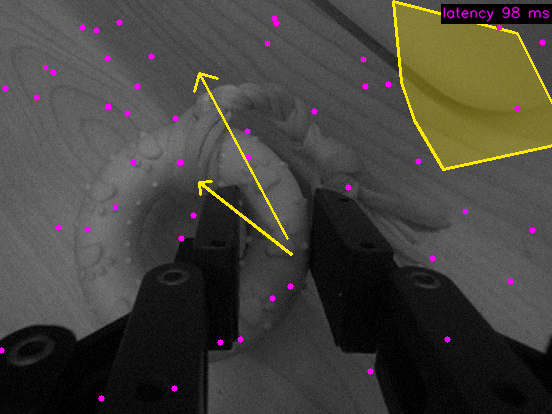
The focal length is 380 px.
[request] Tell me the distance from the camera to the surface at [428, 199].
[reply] 136mm
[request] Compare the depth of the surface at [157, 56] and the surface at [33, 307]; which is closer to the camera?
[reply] The surface at [33, 307]
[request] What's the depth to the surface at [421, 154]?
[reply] 141mm
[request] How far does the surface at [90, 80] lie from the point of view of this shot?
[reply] 149mm
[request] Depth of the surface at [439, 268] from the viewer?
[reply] 130mm
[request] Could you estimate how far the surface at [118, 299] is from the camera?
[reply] 94mm
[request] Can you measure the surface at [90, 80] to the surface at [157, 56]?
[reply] 30mm
